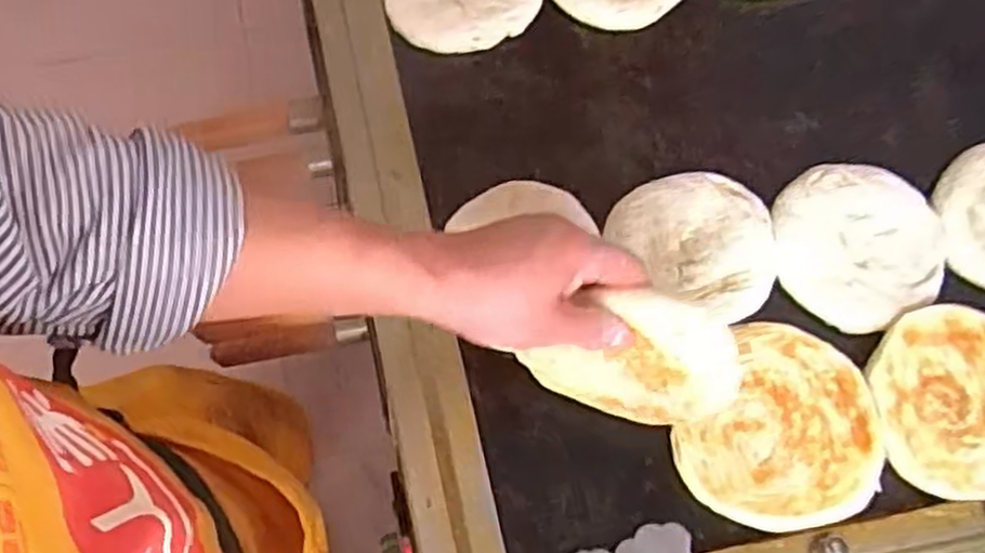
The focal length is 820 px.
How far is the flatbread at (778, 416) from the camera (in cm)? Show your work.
Endpoints: (670, 433), (882, 434)
Physical size ~ 14.4 cm
Size in pixels = sqrt((882 - 670)**2 + (434 - 433)**2) = 212 px
Depth = focal length * physical size / size in pixels = 820 * 14.4 / 212 = 55.7 cm
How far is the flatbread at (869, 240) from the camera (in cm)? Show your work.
Endpoints: (774, 250), (943, 250)
Physical size ~ 12.2 cm
Size in pixels = 943 - 774 = 169 px
Depth = focal length * physical size / size in pixels = 820 * 12.2 / 169 = 59.2 cm
